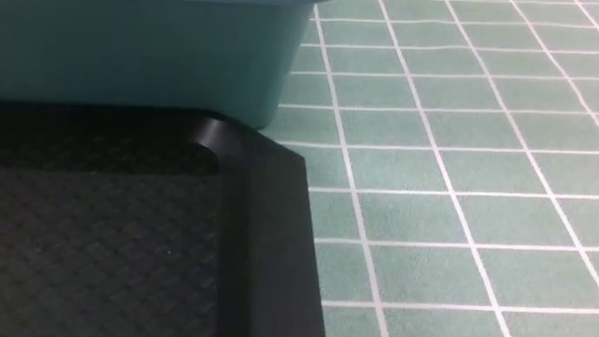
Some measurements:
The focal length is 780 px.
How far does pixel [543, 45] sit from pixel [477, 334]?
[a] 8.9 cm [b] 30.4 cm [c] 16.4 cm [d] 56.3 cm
[b]
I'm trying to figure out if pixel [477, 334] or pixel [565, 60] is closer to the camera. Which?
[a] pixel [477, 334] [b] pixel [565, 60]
[a]
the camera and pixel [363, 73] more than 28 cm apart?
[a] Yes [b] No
[a]
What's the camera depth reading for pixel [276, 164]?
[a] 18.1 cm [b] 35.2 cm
[b]
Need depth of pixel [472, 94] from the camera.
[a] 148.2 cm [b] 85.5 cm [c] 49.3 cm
[c]
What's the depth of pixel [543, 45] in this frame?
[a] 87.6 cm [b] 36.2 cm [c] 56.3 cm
[c]
